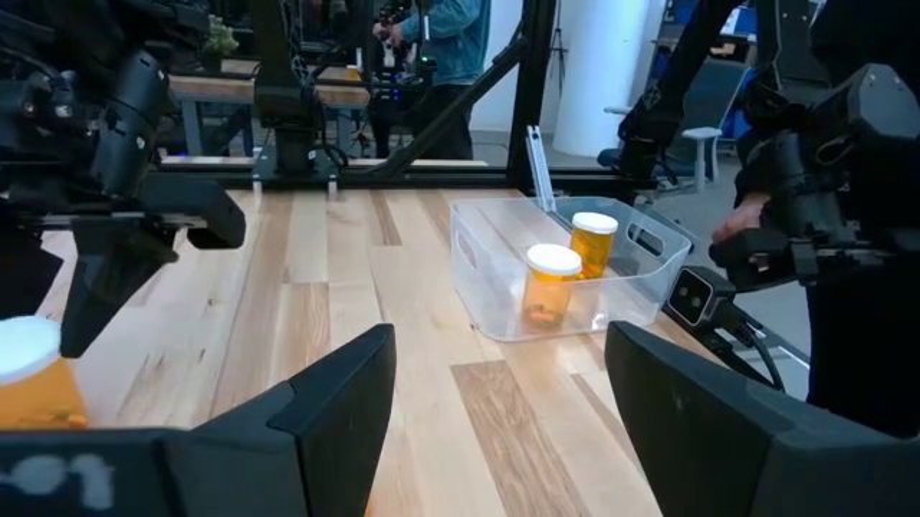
Prompt: How is the pill bottle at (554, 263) positioned relative to the camera? Give its x, y, z in cm, where the axes are x forward, y left, z up.
Response: [38.5, -7.5, 0.0]

